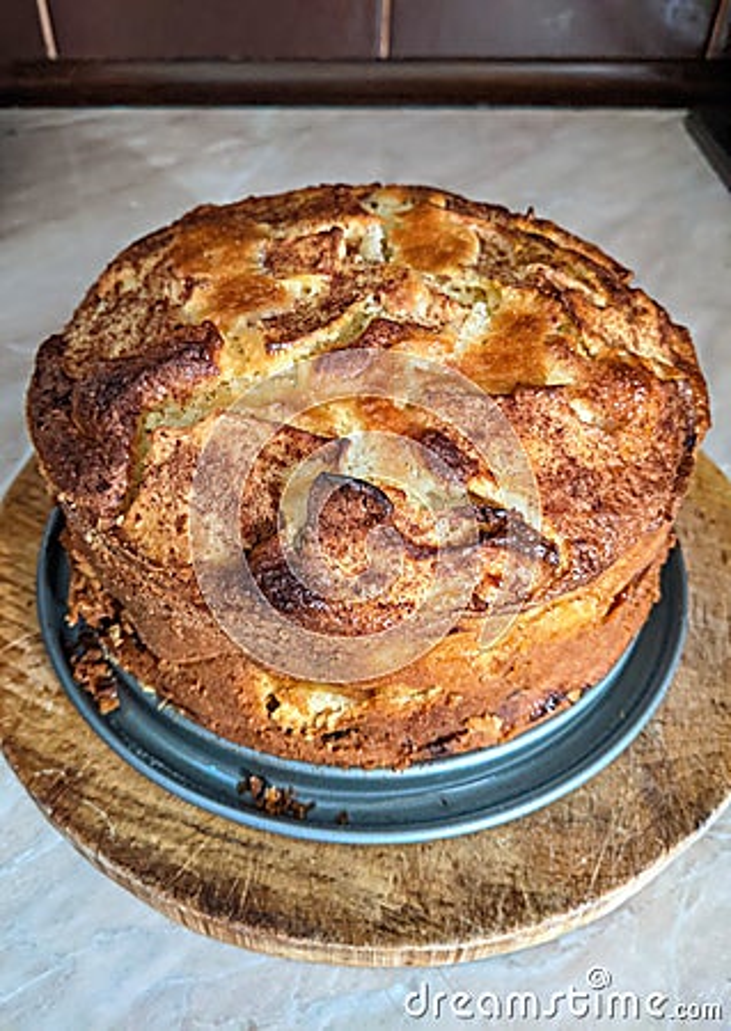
Query: From where this photo was taken, how far away is the round metal pan, in millimeters?
Result: 708 millimeters.
